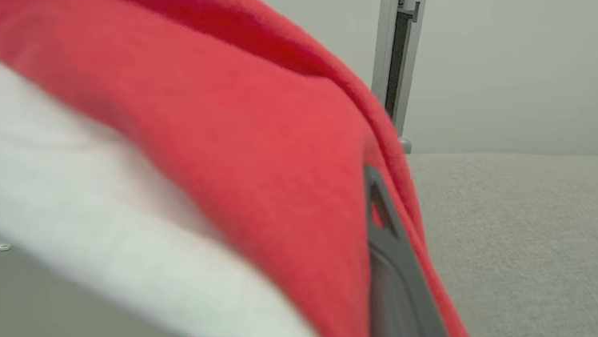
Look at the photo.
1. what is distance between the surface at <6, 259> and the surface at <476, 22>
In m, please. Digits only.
0.99
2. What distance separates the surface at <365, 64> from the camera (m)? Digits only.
0.68
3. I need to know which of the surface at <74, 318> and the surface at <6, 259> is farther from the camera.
surface at <6, 259>
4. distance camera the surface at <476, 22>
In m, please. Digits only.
0.64
